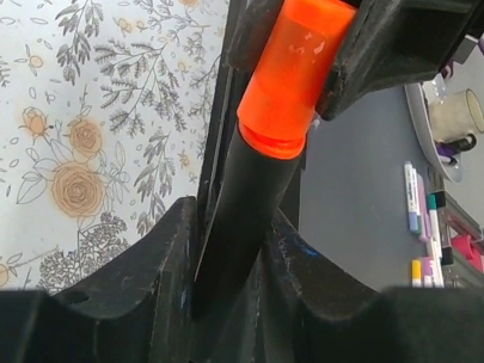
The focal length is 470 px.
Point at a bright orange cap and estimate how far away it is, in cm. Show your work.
Location: (276, 111)
Opposite edges: (260, 61), (323, 85)
Size in the image = √((323 - 260)² + (85 - 61)²) = 67 px
Physical size ≈ 1.4 cm
Distance from the camera = focal length × physical size / size in the image = 470 × 1.4 / 67 = 9.8 cm
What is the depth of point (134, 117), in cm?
38.7
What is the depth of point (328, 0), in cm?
9.1
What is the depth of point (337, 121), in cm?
66.1
